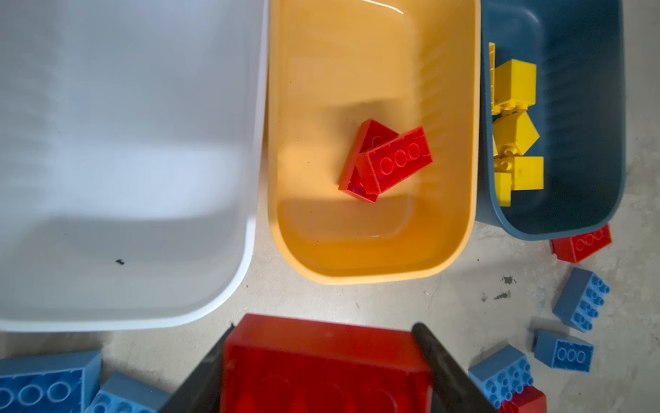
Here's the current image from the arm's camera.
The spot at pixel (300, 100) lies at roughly 22 cm from the camera.
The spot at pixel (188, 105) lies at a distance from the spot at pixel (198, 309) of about 15 cm.
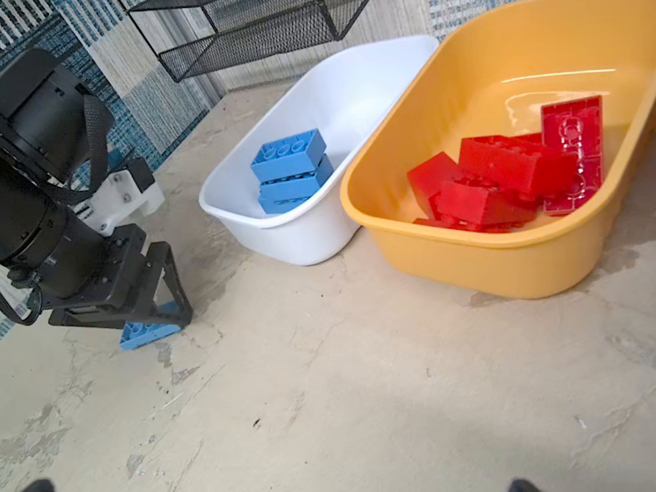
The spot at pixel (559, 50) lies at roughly 39 cm from the camera.
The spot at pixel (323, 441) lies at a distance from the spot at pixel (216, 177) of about 27 cm.
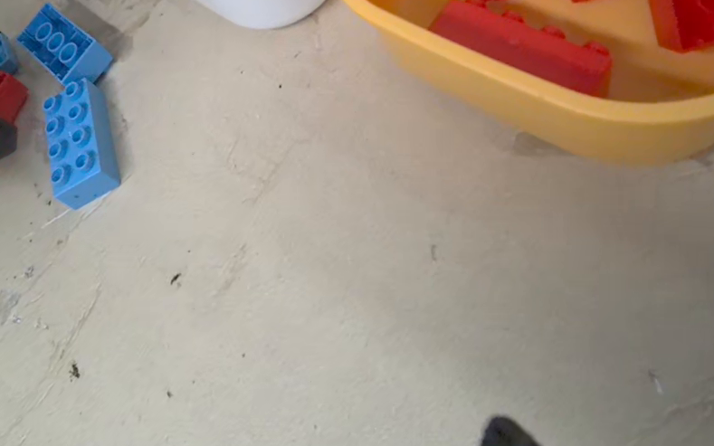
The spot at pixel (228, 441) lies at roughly 26 cm from the camera.
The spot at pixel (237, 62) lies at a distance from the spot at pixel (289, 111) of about 5 cm.
